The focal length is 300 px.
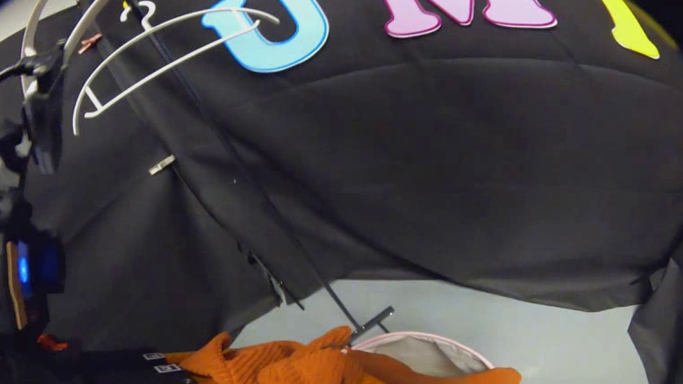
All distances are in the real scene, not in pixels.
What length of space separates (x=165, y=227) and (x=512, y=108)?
1211mm

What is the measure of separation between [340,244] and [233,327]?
93.3 cm

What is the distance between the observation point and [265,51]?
23.36 inches

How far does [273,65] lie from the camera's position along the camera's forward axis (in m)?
0.616

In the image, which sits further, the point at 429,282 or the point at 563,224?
the point at 429,282

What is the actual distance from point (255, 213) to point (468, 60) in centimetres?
90.8

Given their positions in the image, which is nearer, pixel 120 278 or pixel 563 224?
pixel 563 224

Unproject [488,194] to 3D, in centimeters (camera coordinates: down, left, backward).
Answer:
(-0.7, -35.5, -62.7)

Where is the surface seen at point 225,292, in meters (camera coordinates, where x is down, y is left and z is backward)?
(0.538, 0.562, -1.223)

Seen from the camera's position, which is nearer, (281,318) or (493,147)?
(493,147)

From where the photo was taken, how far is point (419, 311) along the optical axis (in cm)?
93.9

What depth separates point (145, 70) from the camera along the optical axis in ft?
2.350

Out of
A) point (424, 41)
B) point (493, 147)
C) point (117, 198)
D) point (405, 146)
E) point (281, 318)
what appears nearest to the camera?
point (424, 41)

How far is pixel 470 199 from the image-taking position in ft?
2.161

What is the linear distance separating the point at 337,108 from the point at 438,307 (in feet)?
2.694

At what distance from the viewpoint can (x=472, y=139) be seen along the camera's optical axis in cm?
56.5

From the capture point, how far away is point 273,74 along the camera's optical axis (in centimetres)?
63.7

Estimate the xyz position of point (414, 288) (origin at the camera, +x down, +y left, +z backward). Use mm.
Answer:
(419, -293, -1038)

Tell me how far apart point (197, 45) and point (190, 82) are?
143mm

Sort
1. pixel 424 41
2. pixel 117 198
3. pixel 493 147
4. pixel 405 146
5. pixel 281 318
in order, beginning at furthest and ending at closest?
pixel 281 318 > pixel 117 198 > pixel 405 146 > pixel 493 147 > pixel 424 41

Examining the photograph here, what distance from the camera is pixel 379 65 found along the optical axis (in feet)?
1.779

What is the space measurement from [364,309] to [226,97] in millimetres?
1013

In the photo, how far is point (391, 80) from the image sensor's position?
553mm
